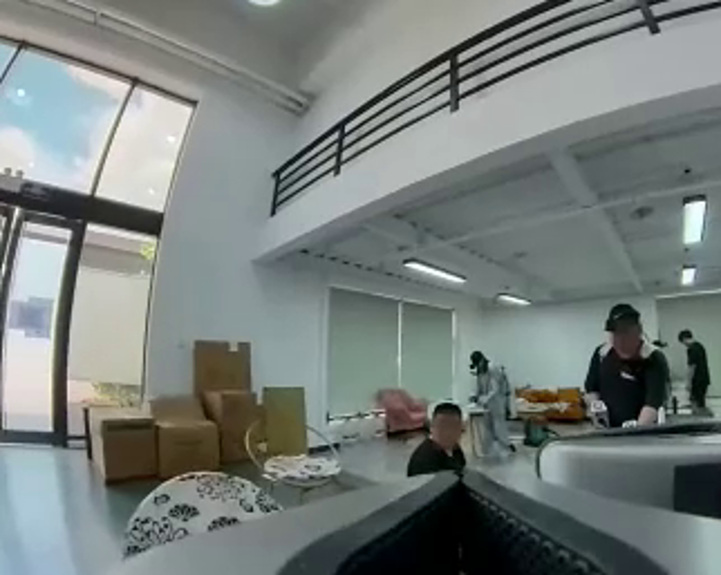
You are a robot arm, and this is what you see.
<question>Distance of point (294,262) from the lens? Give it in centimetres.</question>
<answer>About 481.2 centimetres</answer>
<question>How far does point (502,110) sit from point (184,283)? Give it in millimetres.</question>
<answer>About 3741 millimetres</answer>
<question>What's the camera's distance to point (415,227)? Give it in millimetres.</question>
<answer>About 3714 millimetres</answer>
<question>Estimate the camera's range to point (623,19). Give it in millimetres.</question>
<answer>About 1476 millimetres</answer>
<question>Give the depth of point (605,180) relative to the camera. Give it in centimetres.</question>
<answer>About 228.2 centimetres</answer>
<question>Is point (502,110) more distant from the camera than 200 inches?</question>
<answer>No</answer>
